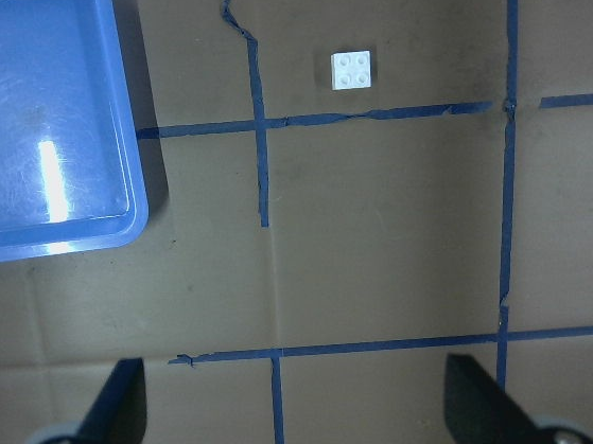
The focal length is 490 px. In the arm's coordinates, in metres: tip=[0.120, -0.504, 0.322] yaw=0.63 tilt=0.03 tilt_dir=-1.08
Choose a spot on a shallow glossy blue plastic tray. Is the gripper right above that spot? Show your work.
Shallow glossy blue plastic tray: pixel (28, 160)
Spot straight below the gripper: (270, 201)
Gap right in the picture: about -0.234 m
Gap up in the picture: about 0.046 m
Picture right, in the arm's axes = (cos(yaw), sin(yaw)) = (cos(0.63), sin(0.63)) = (0.808, 0.589)
Picture up, in the arm's axes = (-sin(yaw), cos(yaw)) = (-0.589, 0.808)
Move = gap right * picture right + gap up * picture up = -0.234 * (0.808, 0.589) + 0.046 * (-0.589, 0.808) = (-0.216, -0.101) m
Target = tip + move = (0.120, -0.504) + (-0.216, -0.101) = (-0.096, -0.605) m
Length of the move = sqrt((-0.216)^2 + (-0.101)^2) = 0.238 m
Lined up (within 0.02 m)? 0.238 >= 0.02, so no
